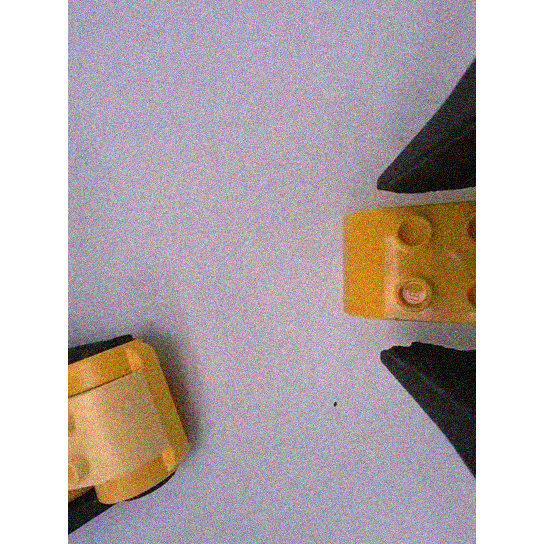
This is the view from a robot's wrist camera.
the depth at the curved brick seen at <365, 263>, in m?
approximately 0.092 m
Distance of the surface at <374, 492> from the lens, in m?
approximately 0.116 m
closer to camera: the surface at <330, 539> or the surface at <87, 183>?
the surface at <330, 539>
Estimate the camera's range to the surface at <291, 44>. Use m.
approximately 0.128 m
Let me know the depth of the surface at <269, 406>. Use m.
approximately 0.134 m
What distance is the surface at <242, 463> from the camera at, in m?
approximately 0.140 m
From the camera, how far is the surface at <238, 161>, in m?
approximately 0.139 m
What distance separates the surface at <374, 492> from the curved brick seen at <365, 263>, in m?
approximately 0.084 m
